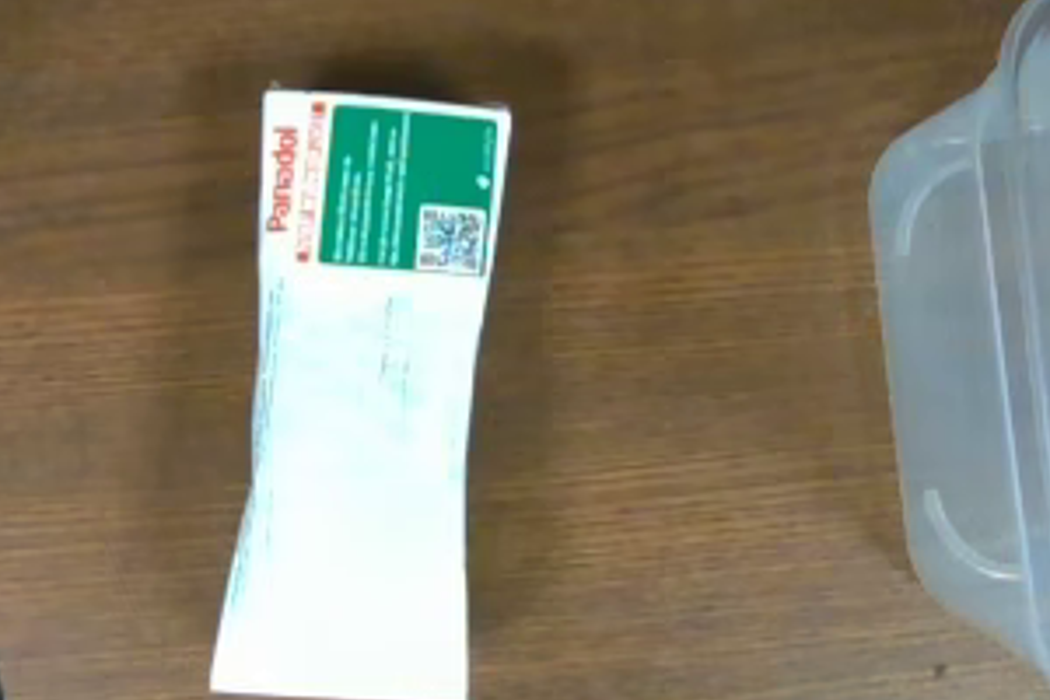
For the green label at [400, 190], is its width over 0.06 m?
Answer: no
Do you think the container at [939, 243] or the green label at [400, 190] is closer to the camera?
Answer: the green label
